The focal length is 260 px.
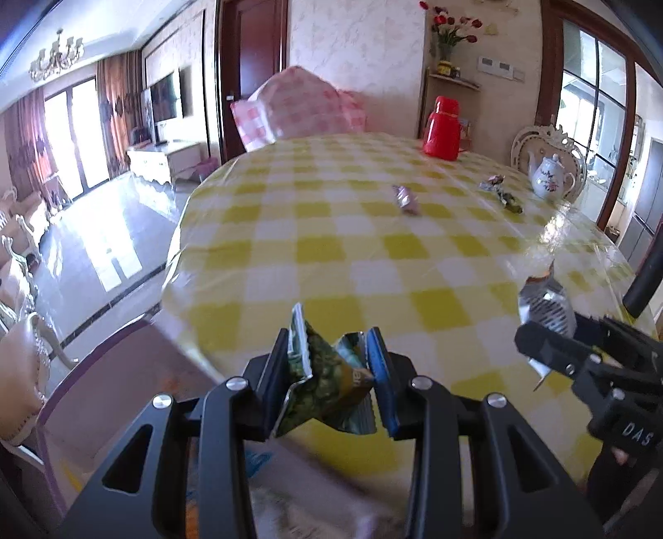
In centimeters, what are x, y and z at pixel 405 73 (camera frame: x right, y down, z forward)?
(42.5, -113.6, 108.3)

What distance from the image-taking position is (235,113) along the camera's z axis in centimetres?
107.2

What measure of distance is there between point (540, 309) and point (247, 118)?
1373 mm

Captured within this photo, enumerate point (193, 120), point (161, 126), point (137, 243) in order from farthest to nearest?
point (161, 126) → point (193, 120) → point (137, 243)

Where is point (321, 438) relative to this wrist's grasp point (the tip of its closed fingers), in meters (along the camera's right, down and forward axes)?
(-0.006, 0.079, 0.019)

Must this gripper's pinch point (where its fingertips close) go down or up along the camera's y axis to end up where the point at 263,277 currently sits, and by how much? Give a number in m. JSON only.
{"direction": "up", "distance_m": 0.030}

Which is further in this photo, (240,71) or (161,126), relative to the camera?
(161,126)

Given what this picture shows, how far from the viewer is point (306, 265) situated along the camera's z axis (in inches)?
11.42

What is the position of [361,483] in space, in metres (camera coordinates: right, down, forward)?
(0.021, 0.138, 0.124)

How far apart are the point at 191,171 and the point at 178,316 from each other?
3082 millimetres

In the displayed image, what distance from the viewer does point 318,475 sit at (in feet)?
0.42

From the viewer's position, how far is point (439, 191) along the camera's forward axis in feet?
1.69

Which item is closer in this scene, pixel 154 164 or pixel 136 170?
pixel 154 164

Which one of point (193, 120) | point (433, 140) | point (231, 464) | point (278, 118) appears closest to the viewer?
point (231, 464)

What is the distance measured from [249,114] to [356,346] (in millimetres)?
1329

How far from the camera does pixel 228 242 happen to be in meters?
0.32

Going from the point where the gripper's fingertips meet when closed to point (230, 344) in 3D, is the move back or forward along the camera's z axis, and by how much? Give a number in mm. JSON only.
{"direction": "forward", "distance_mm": 75}

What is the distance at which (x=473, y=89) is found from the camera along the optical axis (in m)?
1.12

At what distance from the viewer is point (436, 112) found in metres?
0.71

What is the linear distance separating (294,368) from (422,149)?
3.271 feet

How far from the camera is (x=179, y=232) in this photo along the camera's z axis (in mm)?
346

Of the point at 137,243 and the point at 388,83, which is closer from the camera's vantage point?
the point at 388,83

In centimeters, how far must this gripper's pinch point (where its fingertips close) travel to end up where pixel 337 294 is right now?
12.7

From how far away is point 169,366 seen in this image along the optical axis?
0.20m

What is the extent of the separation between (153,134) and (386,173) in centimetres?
454.1

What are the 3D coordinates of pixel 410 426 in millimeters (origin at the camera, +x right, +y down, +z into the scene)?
(24, 46, 64)

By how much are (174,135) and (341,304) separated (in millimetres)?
3991
